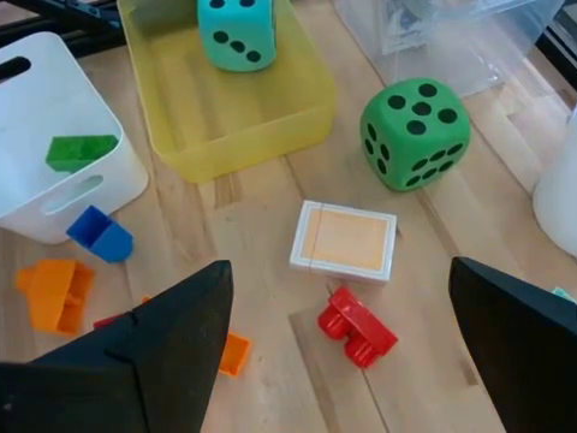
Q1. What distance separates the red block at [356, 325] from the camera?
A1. I'd estimate 31.7 centimeters.

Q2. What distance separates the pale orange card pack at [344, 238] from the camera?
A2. I'd estimate 36.2 centimeters.

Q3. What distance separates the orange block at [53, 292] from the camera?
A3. I'd estimate 35.2 centimeters.

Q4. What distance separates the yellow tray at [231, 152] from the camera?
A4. I'd estimate 38.8 centimeters.

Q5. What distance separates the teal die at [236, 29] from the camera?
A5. I'd estimate 42.5 centimeters.

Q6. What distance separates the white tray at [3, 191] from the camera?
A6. I'd estimate 40.5 centimeters.

